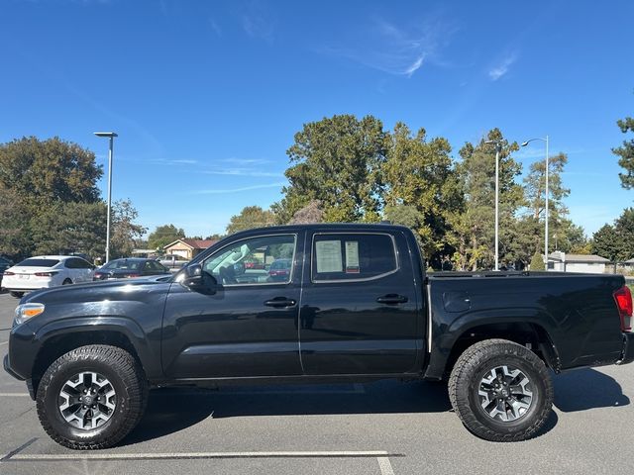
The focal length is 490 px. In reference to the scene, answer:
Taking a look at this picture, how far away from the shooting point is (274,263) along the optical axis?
474 centimetres

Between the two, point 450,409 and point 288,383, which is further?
point 450,409

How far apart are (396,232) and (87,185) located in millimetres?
57847

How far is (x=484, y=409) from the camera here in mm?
4527

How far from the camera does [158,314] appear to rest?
4.43 meters

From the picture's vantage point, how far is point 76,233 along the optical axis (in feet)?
145

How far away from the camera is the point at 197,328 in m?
4.43

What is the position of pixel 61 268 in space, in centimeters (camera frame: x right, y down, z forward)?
(-899, 110, 1714)

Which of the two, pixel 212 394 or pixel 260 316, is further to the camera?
pixel 212 394

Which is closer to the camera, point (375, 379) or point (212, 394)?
point (375, 379)

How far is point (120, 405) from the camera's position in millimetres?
4348

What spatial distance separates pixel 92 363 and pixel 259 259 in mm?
1753

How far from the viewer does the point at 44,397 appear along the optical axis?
4328 mm

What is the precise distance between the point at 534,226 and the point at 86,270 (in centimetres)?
4214

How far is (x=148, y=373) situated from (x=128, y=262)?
11941mm

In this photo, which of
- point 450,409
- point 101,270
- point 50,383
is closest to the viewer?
point 50,383

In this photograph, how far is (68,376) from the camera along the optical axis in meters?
4.36

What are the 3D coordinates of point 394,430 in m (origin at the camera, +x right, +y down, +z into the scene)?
(0.76, 1.89, 4.75)

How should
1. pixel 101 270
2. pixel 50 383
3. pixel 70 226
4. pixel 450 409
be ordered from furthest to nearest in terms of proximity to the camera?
pixel 70 226 → pixel 101 270 → pixel 450 409 → pixel 50 383

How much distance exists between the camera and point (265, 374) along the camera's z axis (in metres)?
4.50

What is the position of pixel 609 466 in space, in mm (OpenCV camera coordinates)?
(2359, 1848, 3922)

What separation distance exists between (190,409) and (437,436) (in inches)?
107

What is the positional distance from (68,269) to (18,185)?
4243cm
